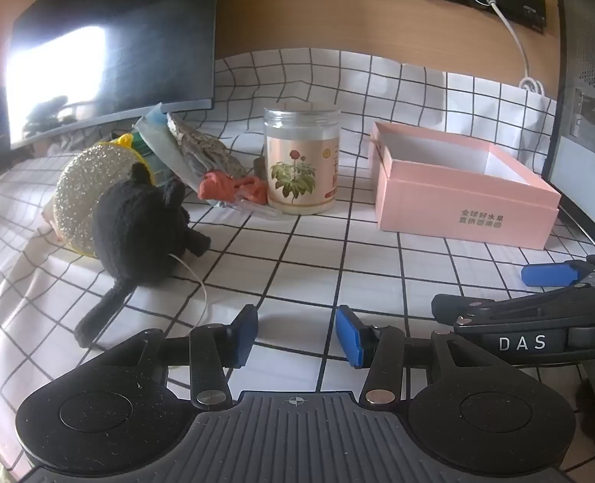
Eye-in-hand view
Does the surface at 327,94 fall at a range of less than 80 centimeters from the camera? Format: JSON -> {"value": true}
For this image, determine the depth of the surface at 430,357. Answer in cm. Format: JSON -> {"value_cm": 8.1}
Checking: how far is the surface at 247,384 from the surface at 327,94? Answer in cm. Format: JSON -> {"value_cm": 43.1}
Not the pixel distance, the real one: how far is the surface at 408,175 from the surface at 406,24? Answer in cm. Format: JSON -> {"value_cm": 33.2}
